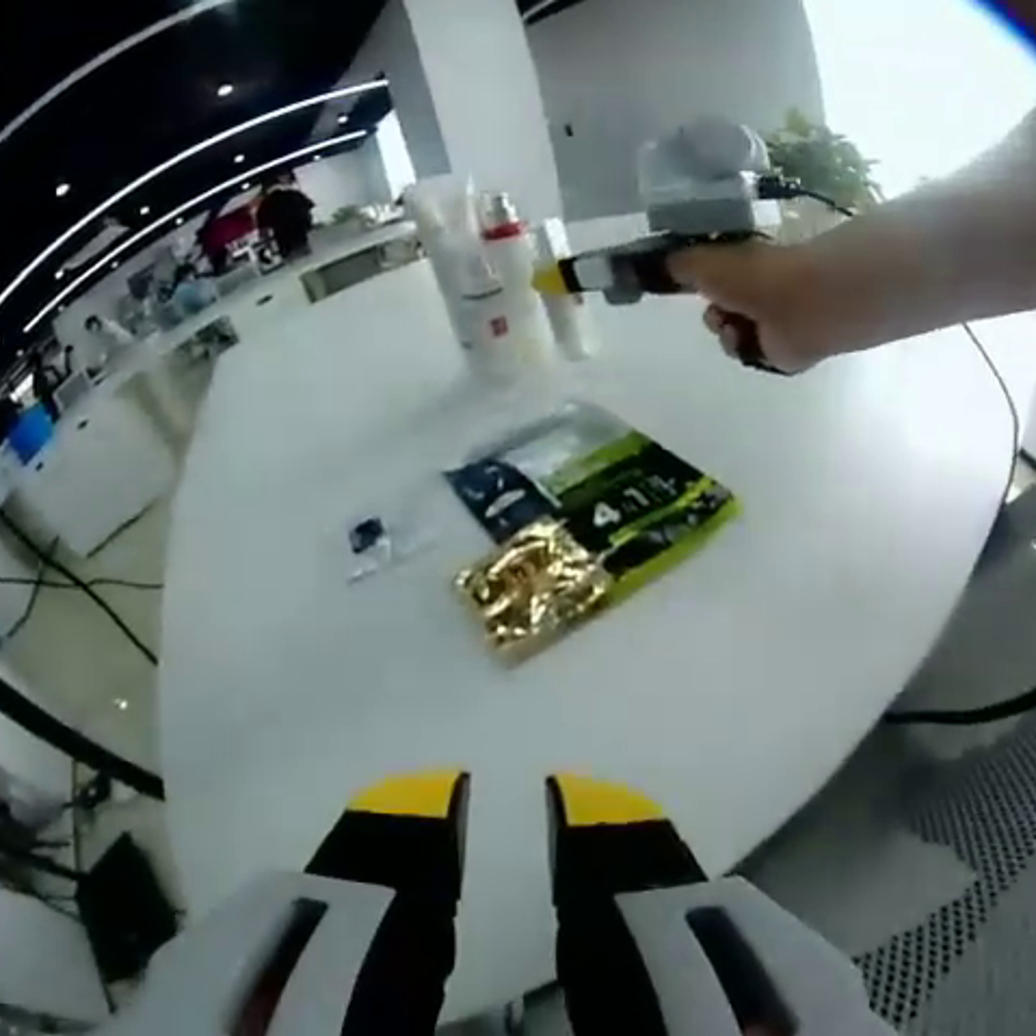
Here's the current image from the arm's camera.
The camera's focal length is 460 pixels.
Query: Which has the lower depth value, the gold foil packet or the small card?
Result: the gold foil packet
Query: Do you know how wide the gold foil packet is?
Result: 6.0 cm
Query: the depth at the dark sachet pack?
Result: 23.9 cm
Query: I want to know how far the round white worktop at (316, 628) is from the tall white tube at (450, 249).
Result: 28.7 cm
